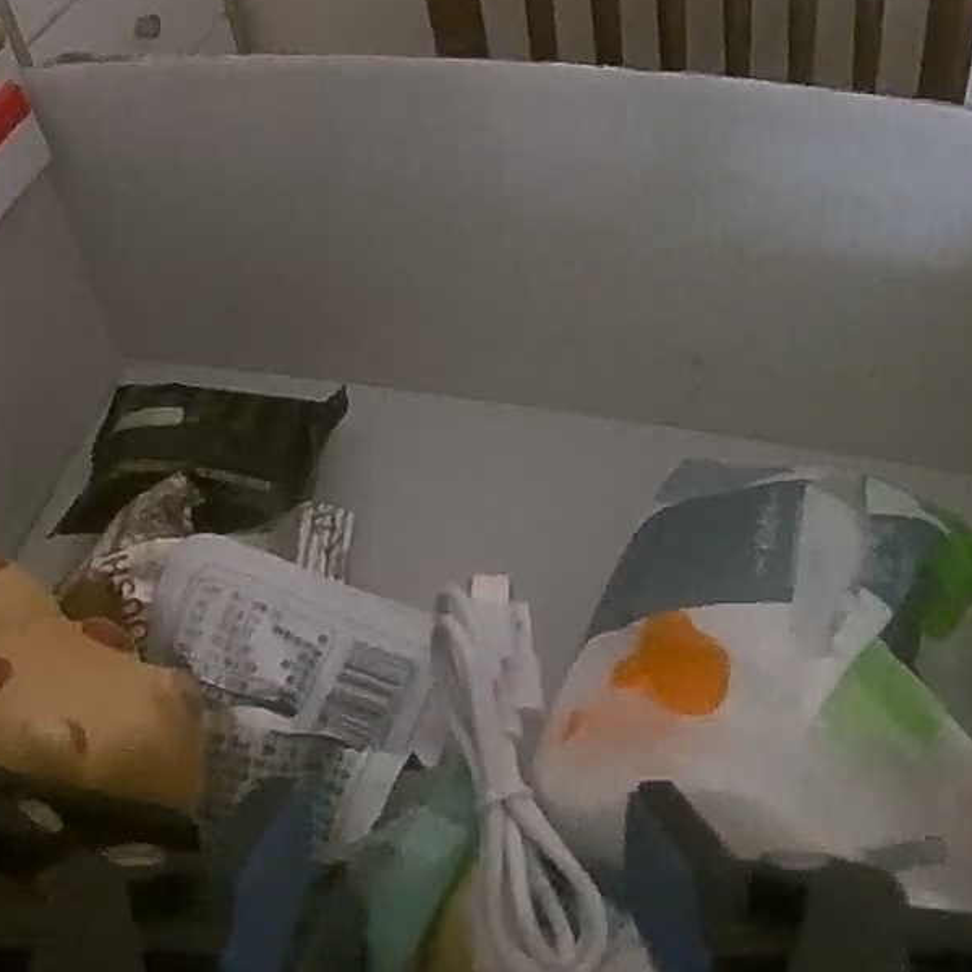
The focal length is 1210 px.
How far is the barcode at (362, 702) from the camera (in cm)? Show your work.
Real size ≈ 2.1 cm
Endpoints: (346, 741), (386, 650)
Apparent size = √((386 − 346)² + (741 − 650)²) = 99 px
Depth = focal length × real size ÷ apparent size = 1210 × 2.1 ÷ 99 = 25.7 cm
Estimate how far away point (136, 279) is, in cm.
33.9
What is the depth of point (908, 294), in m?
0.263
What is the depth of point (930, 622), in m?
0.227
